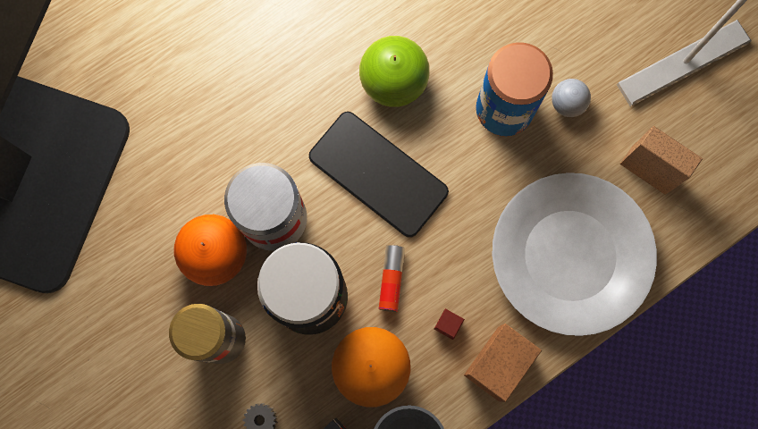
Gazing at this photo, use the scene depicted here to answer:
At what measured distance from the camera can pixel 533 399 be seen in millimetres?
1657

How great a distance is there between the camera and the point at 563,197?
0.97 metres

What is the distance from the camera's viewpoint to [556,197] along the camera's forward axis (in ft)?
3.19

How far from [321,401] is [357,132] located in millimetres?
299

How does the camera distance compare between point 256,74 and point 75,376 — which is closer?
point 75,376

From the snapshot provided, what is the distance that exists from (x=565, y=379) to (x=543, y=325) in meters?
0.78

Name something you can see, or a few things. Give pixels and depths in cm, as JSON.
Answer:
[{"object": "box", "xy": [661, 161], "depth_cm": 91.2}]

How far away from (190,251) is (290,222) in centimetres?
11.3

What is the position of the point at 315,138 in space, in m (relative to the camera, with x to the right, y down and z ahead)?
(-0.072, -0.087, 0.998)

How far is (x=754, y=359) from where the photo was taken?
166.9 centimetres

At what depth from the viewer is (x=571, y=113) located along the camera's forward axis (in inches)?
38.24

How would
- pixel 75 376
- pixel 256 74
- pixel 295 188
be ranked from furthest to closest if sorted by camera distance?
pixel 256 74, pixel 75 376, pixel 295 188

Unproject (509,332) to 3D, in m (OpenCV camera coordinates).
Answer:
(0.133, 0.120, 0.896)

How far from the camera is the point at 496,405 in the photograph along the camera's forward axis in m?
0.94

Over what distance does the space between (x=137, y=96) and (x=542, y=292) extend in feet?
1.67

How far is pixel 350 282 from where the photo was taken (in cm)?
96.6

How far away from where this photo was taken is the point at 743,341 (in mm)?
1676
